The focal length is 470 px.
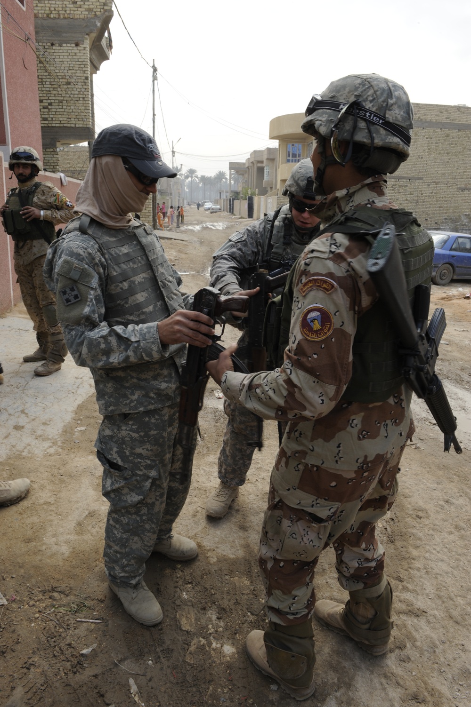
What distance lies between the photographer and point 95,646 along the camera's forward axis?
6.63 ft

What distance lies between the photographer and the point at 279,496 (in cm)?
178

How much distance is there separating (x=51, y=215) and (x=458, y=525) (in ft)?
15.2

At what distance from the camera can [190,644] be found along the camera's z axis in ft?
6.84

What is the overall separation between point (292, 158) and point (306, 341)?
33.0 meters

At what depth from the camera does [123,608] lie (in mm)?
2217

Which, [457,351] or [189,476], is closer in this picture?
[189,476]

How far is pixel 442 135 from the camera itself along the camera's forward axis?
22.4m

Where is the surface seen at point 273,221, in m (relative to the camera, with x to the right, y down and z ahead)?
(0.25, -0.86, 3.02)

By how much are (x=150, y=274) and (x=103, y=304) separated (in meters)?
0.27

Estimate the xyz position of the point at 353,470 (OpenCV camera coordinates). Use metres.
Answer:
(0.41, 0.41, 1.63)

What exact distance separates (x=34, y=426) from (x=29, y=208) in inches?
90.8

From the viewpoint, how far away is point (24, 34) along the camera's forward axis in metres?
9.16

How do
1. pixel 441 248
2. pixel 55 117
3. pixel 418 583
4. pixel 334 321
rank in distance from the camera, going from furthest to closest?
1. pixel 55 117
2. pixel 441 248
3. pixel 418 583
4. pixel 334 321

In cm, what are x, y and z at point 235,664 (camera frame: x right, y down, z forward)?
(0, 134, 202)

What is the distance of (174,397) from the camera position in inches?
81.9

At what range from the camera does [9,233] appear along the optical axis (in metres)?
4.90

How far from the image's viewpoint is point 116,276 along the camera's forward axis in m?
1.88

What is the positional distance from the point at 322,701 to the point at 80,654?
1.02 metres

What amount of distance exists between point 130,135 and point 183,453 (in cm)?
141

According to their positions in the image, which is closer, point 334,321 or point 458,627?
point 334,321

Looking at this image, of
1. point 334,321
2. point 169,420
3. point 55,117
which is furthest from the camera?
point 55,117

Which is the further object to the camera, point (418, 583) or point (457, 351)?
point (457, 351)
